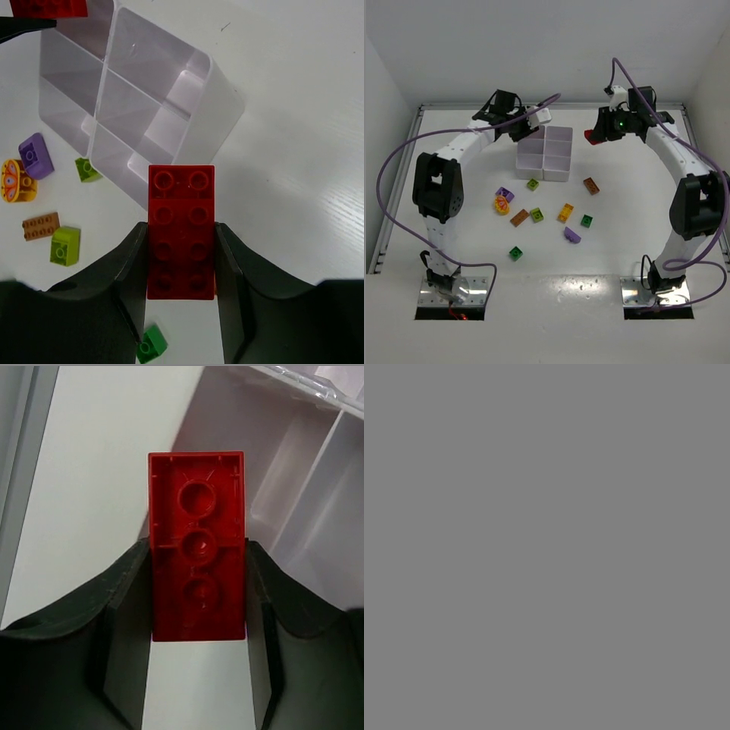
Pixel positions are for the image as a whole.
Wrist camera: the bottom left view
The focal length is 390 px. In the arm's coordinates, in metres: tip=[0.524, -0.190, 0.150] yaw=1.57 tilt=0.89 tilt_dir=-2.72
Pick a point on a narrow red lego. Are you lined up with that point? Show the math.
Narrow red lego: at (195, 523)
Going straight down, the gripper lands at: (200, 549)
Gap right in the picture ≈ 0.006 m
Gap up in the picture ≈ 0.012 m
Picture right, in the arm's axes = (cos(yaw), sin(yaw)) = (cos(1.57), sin(1.57)) = (0.001, 1.000)
Picture up, in the arm's axes = (-sin(yaw), cos(yaw)) = (-1.000, 0.001)
Move = gap right × picture right + gap up × picture up = 0.006 × (0.001, 1.000) + 0.012 × (-1.000, 0.001) = (-0.012, 0.006) m
New position = tip + move = (0.524, -0.190) + (-0.012, 0.006) = (0.512, -0.184) m
Distance to move = √((-0.012)² + 0.006²) = 0.013 m
Lined up (within 0.02 m)? 0.013 < 0.02, so yes
